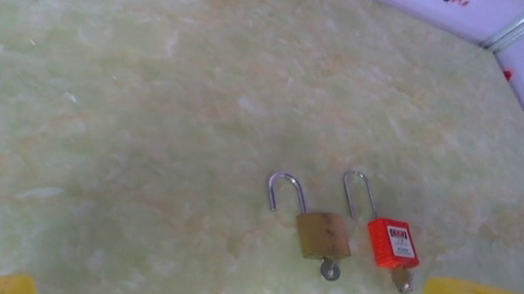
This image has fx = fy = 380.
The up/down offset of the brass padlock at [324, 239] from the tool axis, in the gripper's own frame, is 16 centimeters down.
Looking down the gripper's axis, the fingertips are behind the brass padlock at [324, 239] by 19 centimeters.
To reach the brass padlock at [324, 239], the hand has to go right.
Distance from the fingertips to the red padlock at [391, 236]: 33 centimeters.
